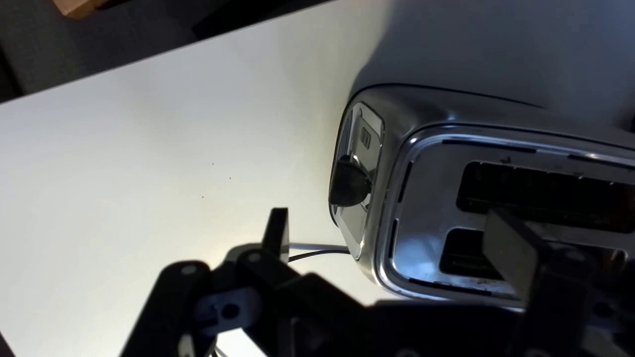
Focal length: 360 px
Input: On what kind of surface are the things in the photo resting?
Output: A plain white tabletop.
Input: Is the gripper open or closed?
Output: It is open.
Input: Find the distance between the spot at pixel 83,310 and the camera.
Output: 47.9cm
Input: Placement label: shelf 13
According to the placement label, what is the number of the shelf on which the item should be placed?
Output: The item should be placed on shelf 13.
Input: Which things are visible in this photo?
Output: A silver toaster with a black lever, a dark cable, a white surface and a black gripper are visible.
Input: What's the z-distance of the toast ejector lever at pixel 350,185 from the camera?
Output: 28.9cm
